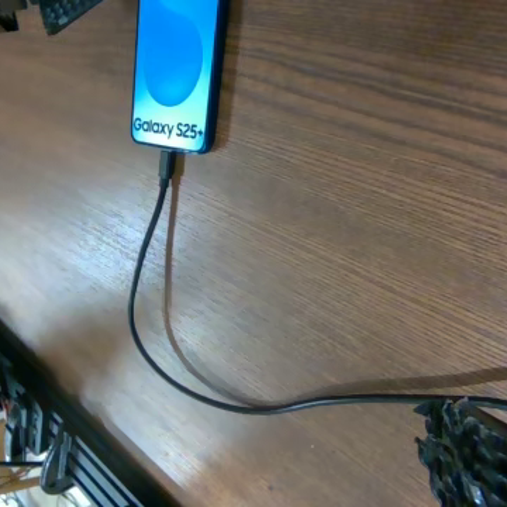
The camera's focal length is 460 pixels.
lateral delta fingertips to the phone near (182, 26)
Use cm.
1.2 cm left
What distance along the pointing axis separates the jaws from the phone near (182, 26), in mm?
247 mm
